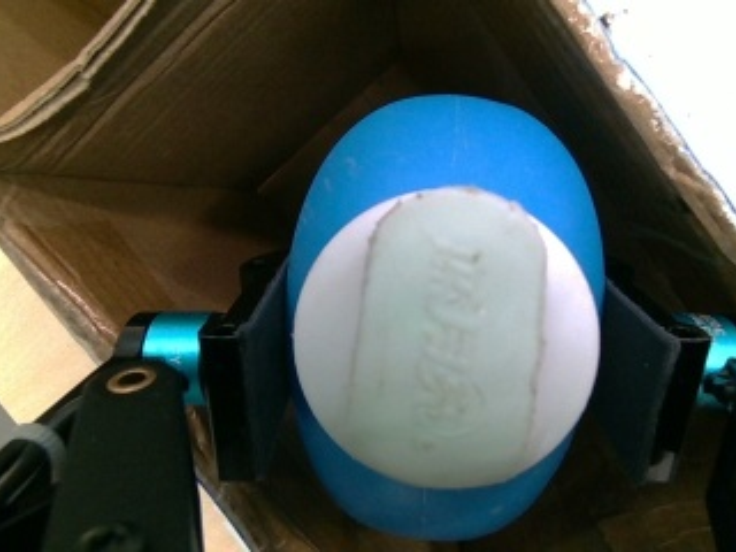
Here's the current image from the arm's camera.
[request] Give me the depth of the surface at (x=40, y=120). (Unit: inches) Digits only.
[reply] 3.3
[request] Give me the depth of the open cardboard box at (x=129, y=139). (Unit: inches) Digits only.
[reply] 4.5
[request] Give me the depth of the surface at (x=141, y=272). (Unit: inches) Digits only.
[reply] 4.5
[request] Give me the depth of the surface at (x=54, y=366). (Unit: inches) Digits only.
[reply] 11.5
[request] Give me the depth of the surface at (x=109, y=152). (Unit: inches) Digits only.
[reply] 4.4
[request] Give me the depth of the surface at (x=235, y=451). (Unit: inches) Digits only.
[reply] 3.0
